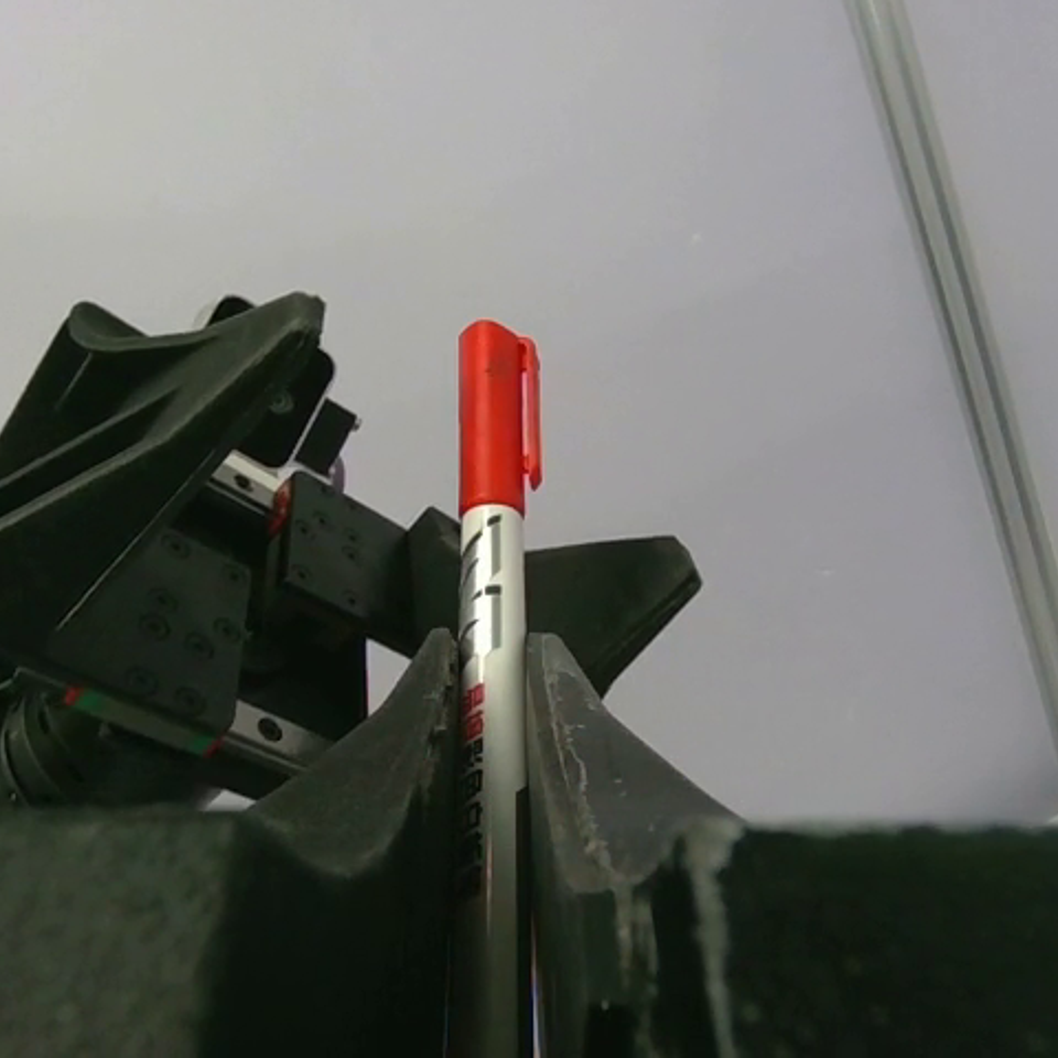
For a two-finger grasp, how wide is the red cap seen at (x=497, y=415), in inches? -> 0.6 in
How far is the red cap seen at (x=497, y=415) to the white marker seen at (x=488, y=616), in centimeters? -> 3.8 cm
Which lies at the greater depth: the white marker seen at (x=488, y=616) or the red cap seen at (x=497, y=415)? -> The red cap
